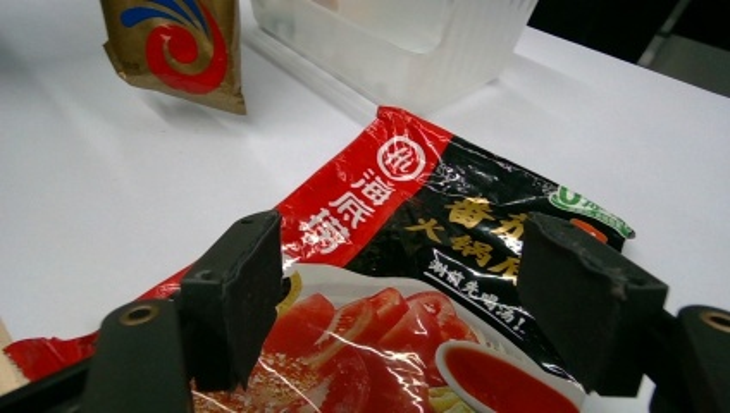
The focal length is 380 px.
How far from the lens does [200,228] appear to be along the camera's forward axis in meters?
0.192

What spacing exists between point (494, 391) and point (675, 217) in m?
0.193

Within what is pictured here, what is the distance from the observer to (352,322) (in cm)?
12.7

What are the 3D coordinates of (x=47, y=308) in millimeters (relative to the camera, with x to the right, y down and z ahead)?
(-134, 43, 157)

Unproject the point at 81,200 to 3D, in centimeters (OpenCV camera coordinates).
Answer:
(-15.1, -0.3, 19.8)

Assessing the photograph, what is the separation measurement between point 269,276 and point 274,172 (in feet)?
0.478

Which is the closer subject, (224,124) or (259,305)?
(259,305)

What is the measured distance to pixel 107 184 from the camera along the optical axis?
0.680 feet

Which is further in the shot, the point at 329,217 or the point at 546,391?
the point at 329,217

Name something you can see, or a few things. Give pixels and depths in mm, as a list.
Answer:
- packet [414,250]: 154 mm

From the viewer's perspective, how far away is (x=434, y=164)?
0.199 m

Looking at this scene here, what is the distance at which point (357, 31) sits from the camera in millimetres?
252

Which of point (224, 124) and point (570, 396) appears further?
point (224, 124)

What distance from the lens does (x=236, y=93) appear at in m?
0.232

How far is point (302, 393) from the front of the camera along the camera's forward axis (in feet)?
0.356

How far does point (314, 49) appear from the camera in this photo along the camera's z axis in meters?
0.303

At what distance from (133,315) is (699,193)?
1.035 feet

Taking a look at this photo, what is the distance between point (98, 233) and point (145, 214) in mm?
22
